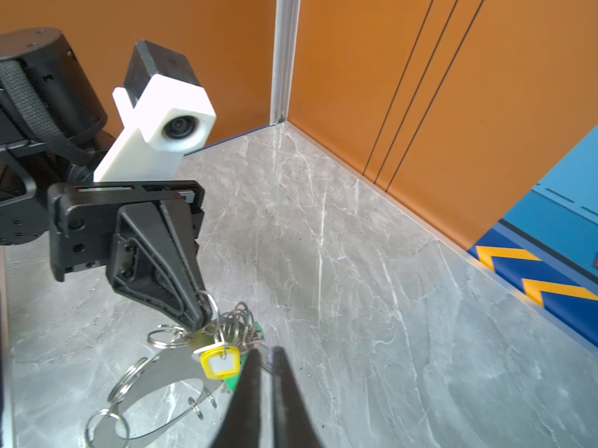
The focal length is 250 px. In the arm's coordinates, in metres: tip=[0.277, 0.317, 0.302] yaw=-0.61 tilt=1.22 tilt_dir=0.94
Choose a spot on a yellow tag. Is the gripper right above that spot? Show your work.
Yellow tag: pixel (220, 362)
Spot straight below the gripper: (251, 436)
Offset right in the picture ≈ -0.022 m
Offset up in the picture ≈ 0.012 m
Picture right, in the arm's axes = (cos(yaw), sin(yaw)) = (cos(-0.61), sin(-0.61)) = (0.820, -0.573)
Picture up, in the arm's axes = (-sin(yaw), cos(yaw)) = (0.573, 0.820)
Move = offset right * picture right + offset up * picture up = -0.022 * (0.820, -0.573) + 0.012 * (0.573, 0.820) = (-0.011, 0.022) m
Target = tip + move = (0.277, 0.317) + (-0.011, 0.022) = (0.266, 0.339) m
Distance to move = sqrt((-0.011)^2 + 0.022^2) = 0.025 m
Lined up (within 0.02 m)? 0.025 >= 0.02, so no
